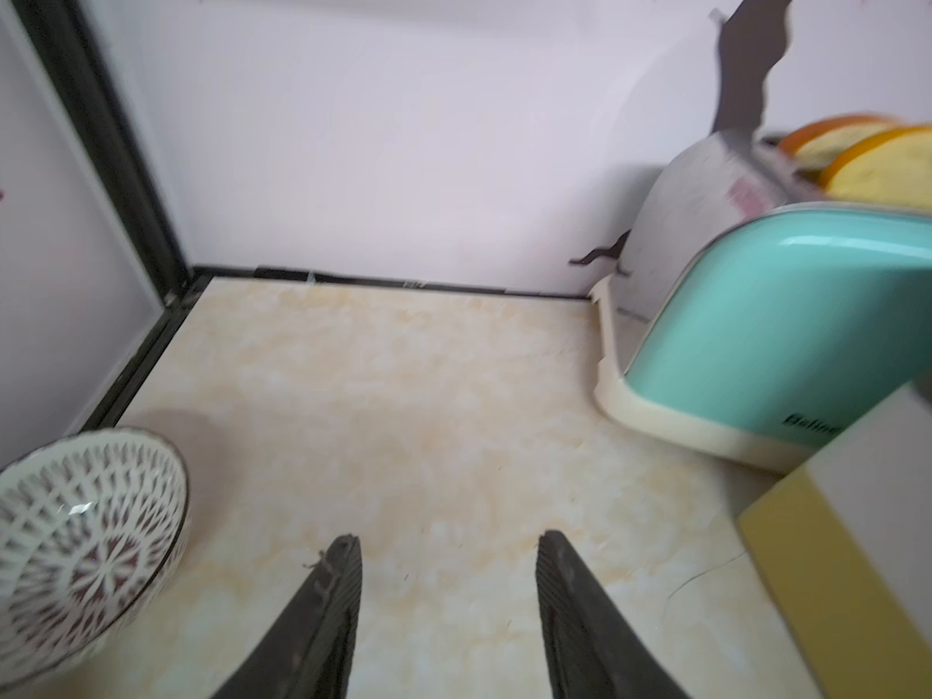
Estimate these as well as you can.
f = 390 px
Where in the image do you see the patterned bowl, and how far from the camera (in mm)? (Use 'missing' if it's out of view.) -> (38, 544), 217 mm
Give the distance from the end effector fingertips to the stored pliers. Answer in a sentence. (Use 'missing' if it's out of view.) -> missing
